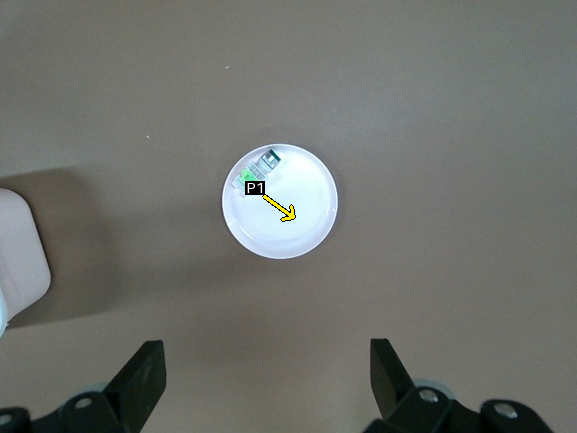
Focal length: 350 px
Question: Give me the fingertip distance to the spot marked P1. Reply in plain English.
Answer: The gap is 41.5 cm.

